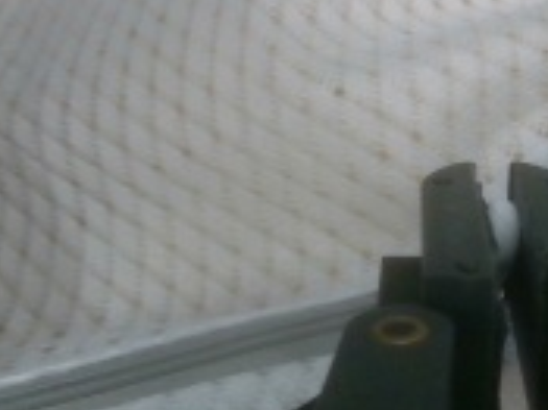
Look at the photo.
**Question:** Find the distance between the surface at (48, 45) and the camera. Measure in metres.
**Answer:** approx. 0.167 metres

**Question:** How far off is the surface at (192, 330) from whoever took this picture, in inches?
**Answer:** approx. 4.5 inches

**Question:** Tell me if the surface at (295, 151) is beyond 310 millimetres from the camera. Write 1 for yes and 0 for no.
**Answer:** 0

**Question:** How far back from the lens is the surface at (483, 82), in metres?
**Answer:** approx. 0.138 metres

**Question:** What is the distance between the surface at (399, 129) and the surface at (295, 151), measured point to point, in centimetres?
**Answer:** approx. 2.2 centimetres

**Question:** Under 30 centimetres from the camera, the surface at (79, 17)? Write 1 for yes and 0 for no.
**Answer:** 1

